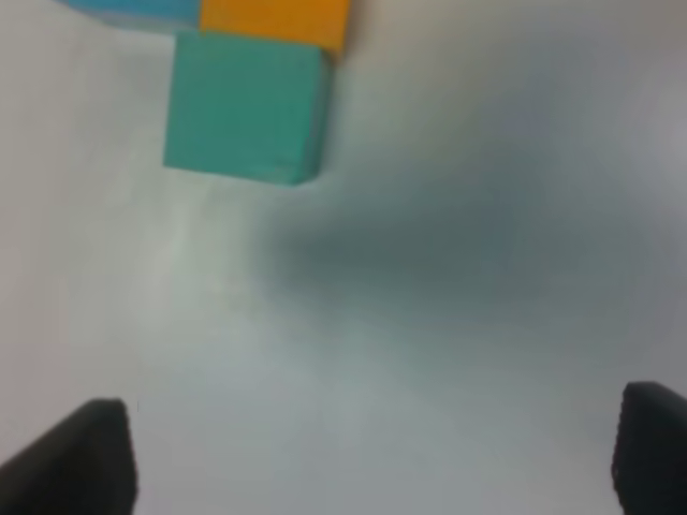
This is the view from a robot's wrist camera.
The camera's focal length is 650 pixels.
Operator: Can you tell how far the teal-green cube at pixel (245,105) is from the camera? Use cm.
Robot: 17.8 centimeters or so.
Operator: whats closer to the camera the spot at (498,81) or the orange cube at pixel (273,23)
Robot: The orange cube at pixel (273,23), I think.
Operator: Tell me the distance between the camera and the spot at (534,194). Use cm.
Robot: It's 21.9 centimeters away.
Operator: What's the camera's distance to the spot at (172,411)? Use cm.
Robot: Depth: 23.2 centimeters.
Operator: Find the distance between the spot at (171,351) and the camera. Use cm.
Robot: The spot at (171,351) sits about 22.9 centimeters away.
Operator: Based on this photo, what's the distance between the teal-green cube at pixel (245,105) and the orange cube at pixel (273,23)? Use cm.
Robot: Somewhere around 2.3 centimeters.
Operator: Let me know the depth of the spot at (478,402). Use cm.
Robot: Close to 23.0 centimeters.
